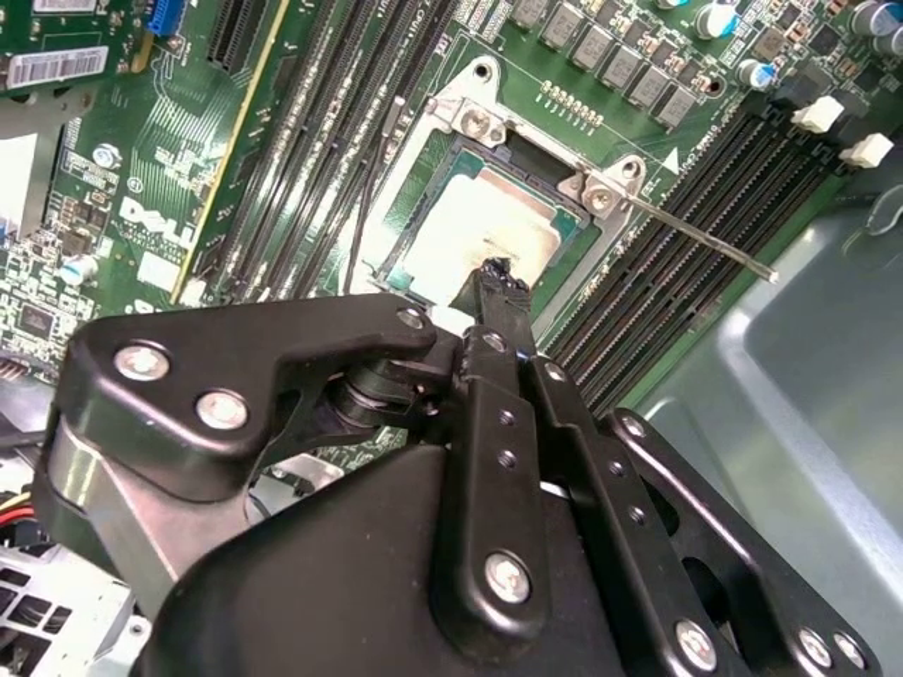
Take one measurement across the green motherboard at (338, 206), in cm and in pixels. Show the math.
True span ≈ 26.2 cm
Edge pixels: (44, 206), (821, 206)
Span in pixels = 821 - 44 = 777 px
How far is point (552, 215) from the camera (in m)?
0.18
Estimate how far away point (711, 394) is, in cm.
19.4
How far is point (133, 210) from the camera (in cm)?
19.0
